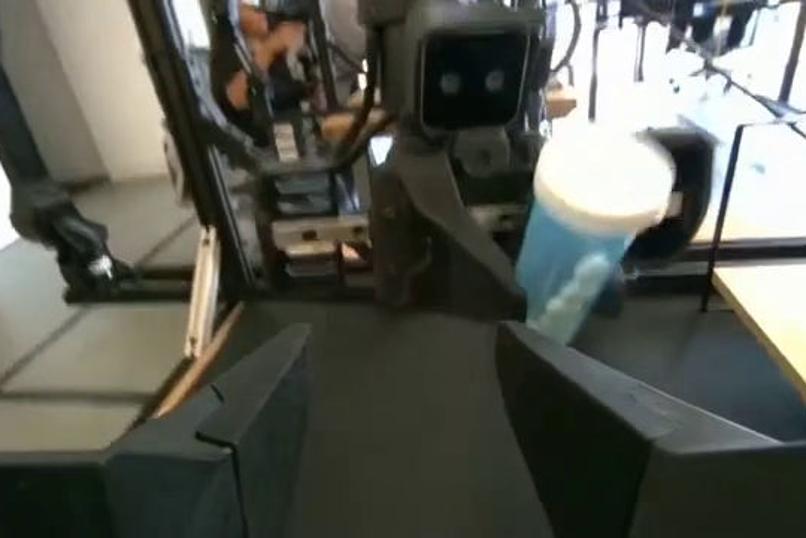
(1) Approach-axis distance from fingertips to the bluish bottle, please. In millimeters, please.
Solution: 14 mm.
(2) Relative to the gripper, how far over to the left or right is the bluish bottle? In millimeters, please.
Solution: Right 41 mm.
